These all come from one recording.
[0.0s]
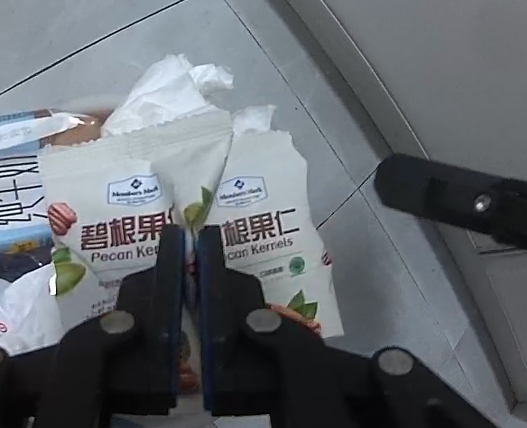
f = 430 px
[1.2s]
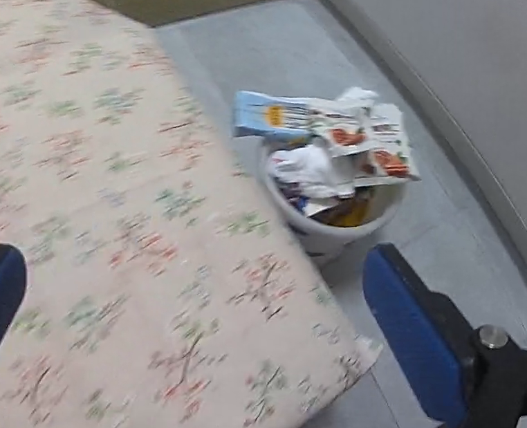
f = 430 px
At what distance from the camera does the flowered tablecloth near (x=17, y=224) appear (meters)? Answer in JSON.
{"answer_m": 0.324}

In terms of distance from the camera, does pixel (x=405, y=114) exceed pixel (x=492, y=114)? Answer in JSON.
{"answer": true}

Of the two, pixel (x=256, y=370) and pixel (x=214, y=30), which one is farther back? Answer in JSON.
{"answer": "pixel (x=214, y=30)"}

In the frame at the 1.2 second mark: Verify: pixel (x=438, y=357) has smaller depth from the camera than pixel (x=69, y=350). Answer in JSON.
{"answer": true}

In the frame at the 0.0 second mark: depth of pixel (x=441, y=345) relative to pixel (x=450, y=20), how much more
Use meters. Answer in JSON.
{"answer_m": 0.233}

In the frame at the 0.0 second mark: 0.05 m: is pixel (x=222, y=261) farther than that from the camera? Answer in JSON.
{"answer": true}

